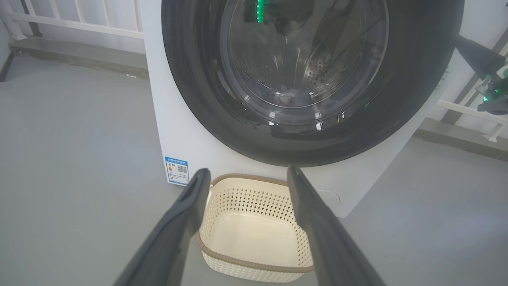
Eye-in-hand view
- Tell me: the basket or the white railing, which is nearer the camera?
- The basket.
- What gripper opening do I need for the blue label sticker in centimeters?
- 6.7 cm.
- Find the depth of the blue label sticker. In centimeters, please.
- 55.6 cm.
